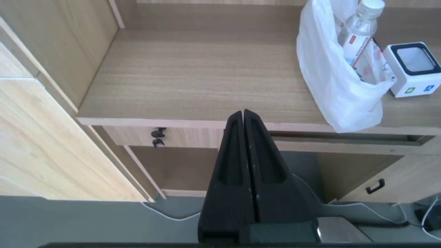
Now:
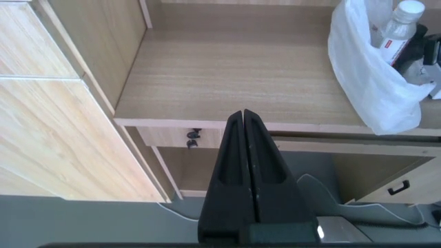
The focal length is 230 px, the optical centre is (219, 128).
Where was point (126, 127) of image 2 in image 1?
[93, 126]
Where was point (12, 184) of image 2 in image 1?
out of view
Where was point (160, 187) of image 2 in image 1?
[140, 186]
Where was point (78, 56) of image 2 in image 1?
[30, 56]
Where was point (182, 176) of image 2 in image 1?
[165, 176]
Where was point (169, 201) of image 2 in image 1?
[152, 200]
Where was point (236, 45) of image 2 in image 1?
[206, 45]
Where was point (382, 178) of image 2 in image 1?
[359, 177]
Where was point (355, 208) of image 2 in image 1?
[338, 207]
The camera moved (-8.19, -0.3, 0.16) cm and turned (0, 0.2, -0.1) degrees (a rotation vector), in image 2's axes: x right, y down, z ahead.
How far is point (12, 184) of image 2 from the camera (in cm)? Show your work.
Match in image 1: out of view, so can't triangulate
Depth ≈ 85.5 cm
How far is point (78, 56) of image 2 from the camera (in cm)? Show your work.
Match in image 1: (30, 56)
Lens distortion: small
With the camera's turn undone = (30, 56) rotated by (0, -0.2, 0.1) degrees = (29, 55)
Shift in x = 29 - 78 = -49 px
Pixels from centre = 29 - 219 = -190 px
Depth = (focal length * move right - pixels from centre * move ahead) / shift = (230 * (-8.19) - (-190) * 0.16) / (-49) = (-1883.7 - (-30.4)) / (-49) = -1853.3 / (-49) = 37.8 cm
